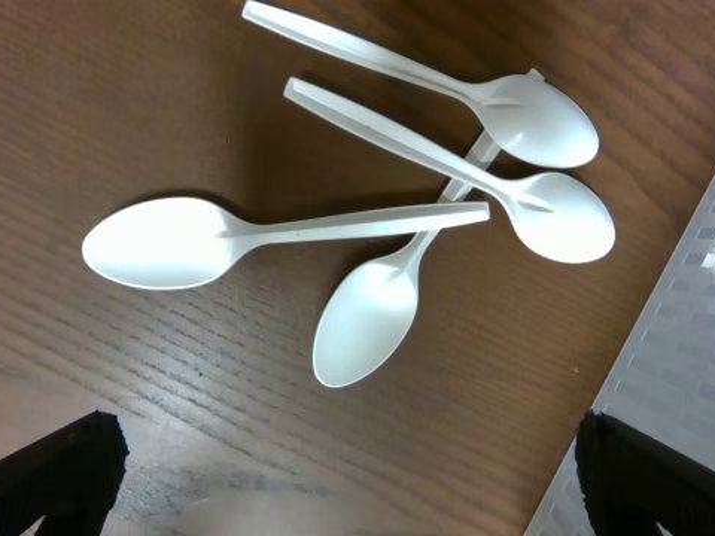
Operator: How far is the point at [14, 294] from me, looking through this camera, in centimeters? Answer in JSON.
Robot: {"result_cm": 20}
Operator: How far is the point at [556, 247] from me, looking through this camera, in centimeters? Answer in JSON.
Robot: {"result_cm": 23}
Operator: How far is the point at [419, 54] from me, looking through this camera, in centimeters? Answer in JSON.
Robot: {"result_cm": 21}
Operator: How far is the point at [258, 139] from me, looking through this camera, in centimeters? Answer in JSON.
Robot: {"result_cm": 21}
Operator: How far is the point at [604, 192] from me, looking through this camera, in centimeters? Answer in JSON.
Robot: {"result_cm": 23}
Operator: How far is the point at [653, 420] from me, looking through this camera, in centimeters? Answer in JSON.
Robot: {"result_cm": 20}
